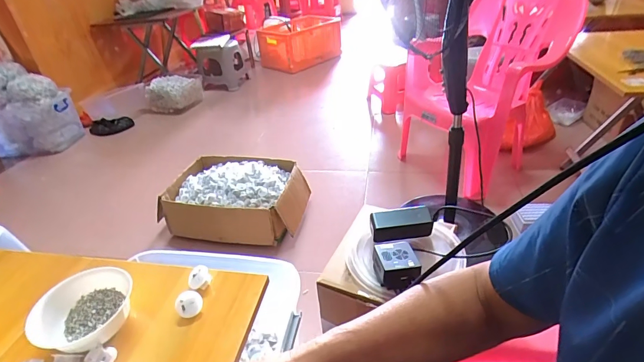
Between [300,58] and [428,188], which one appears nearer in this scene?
[428,188]

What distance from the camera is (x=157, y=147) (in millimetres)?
1666

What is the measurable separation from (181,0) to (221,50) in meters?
0.29

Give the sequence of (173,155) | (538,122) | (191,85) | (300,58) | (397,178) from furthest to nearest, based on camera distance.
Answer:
(300,58) → (191,85) → (173,155) → (538,122) → (397,178)

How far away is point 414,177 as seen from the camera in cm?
137.9

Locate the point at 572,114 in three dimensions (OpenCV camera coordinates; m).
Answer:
(1.092, -0.289, 1.621)

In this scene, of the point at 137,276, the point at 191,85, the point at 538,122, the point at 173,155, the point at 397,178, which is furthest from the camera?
the point at 191,85

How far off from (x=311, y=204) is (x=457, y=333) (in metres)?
1.00

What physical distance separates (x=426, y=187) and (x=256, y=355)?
0.83m

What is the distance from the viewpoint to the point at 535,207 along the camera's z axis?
45.21 inches

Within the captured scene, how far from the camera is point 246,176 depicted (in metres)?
1.25

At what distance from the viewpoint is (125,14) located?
2.02 m

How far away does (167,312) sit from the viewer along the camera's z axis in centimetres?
50.0

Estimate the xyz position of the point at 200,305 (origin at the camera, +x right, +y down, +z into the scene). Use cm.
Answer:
(-16.0, 16.3, 48.9)

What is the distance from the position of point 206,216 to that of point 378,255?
26.92 inches

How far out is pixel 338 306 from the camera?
0.75m

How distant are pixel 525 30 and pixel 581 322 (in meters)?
1.34

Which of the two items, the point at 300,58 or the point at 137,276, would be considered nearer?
the point at 137,276

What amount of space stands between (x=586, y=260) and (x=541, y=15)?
130.4 centimetres

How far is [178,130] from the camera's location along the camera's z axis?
5.675 feet

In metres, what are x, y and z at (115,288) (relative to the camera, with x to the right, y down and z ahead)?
(-0.277, 0.144, 0.501)

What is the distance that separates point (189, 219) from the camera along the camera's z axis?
3.932 feet
